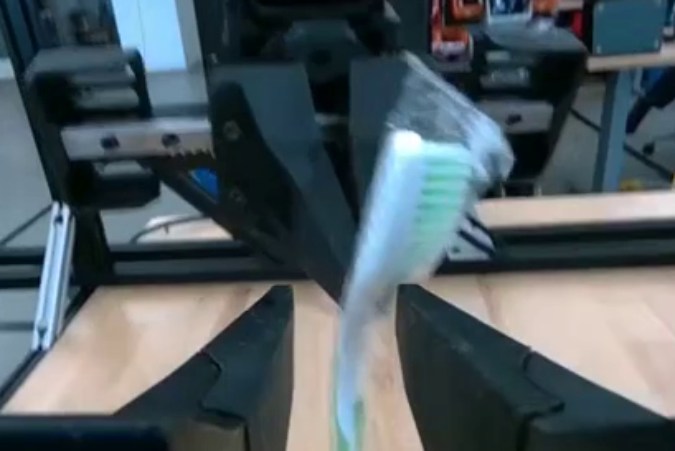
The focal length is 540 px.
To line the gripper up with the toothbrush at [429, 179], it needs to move 0.013 m to the right.
